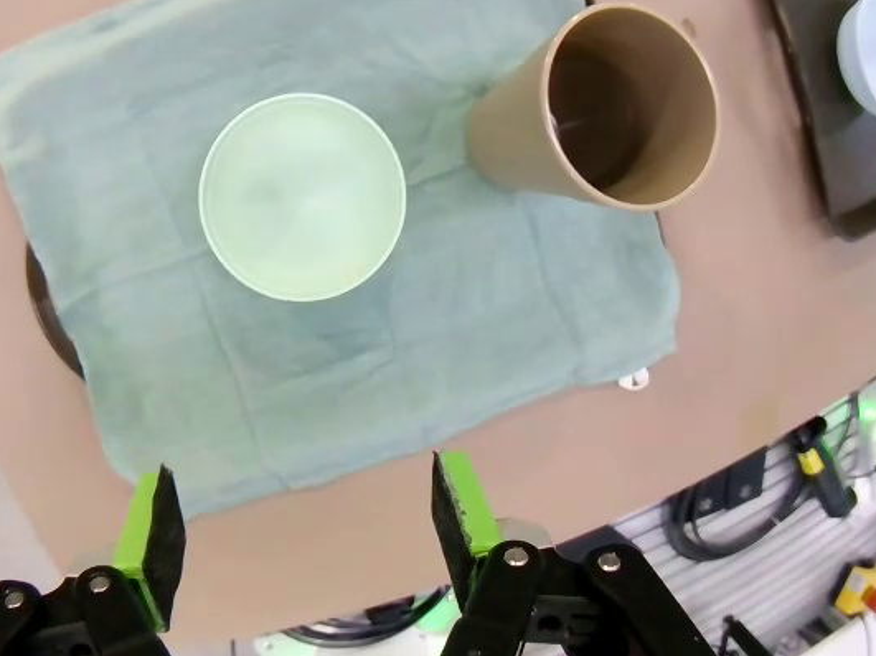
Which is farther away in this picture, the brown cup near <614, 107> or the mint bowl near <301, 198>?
the mint bowl
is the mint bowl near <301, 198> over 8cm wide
yes
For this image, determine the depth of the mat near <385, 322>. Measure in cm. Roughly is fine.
approx. 39cm
